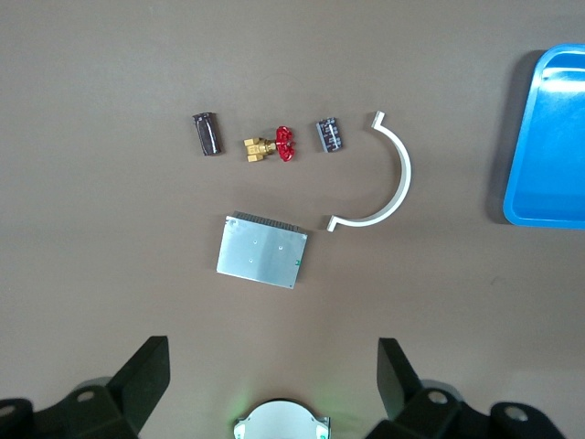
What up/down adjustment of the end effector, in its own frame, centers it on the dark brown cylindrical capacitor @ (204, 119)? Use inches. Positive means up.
7.3
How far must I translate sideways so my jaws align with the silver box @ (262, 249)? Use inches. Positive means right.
-1.7
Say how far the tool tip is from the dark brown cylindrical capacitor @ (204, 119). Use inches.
17.3
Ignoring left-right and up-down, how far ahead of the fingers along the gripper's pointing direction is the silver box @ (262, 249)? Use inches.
15.8
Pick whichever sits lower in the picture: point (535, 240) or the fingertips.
the fingertips
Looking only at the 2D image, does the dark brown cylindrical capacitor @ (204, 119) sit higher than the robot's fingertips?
yes
